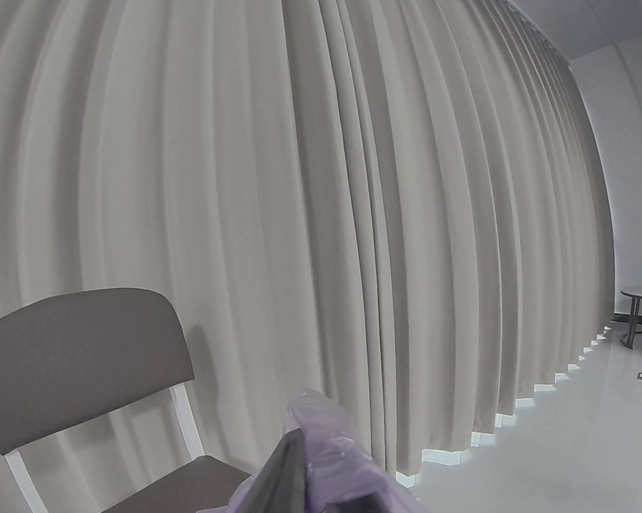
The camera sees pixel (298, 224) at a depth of 0.643 m.
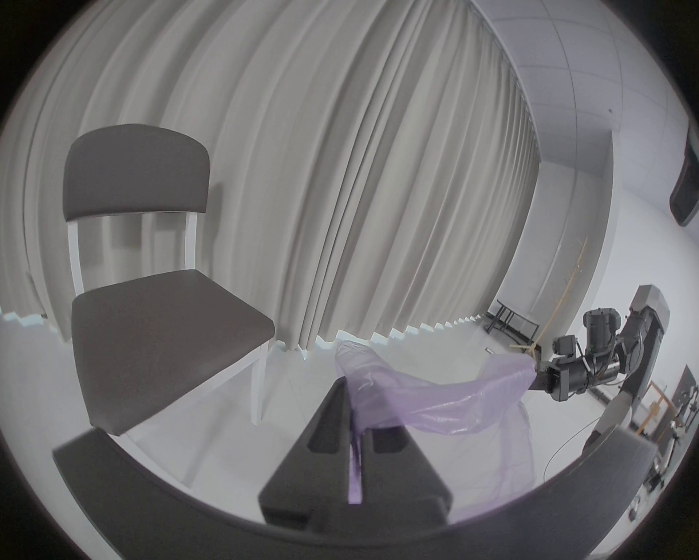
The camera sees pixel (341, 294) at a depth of 0.943 m.
